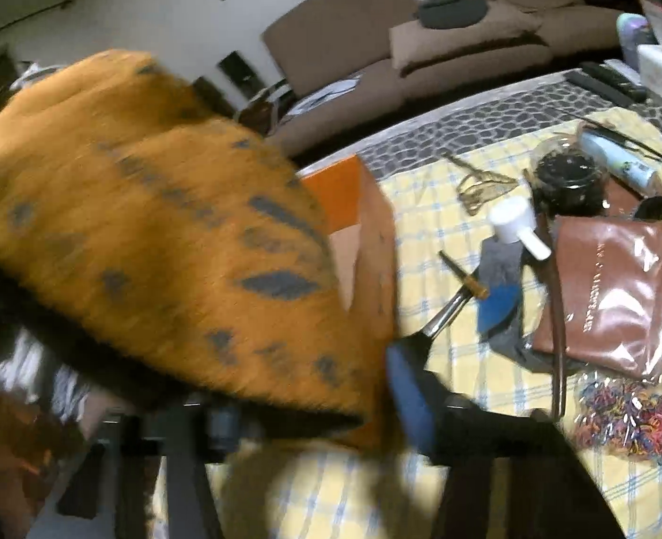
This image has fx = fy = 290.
> From this vantage point, how far off is the spot at pixel (514, 301)? A rough figure will do.
Approx. 180 millimetres
> Could you figure out which of the spot at pixel (511, 248) and the spot at pixel (450, 280) is farther away?
The spot at pixel (450, 280)
> From the camera's point of view, is the spot at pixel (375, 356) or the spot at pixel (511, 140) farther away?
The spot at pixel (511, 140)
> I need to know which is nearer the camera, the spot at pixel (283, 95) or the spot at pixel (262, 512).
The spot at pixel (262, 512)
> how far apart the spot at pixel (511, 140) and the spot at pixel (450, 280)
A rough figure will do.
Approx. 245 millimetres
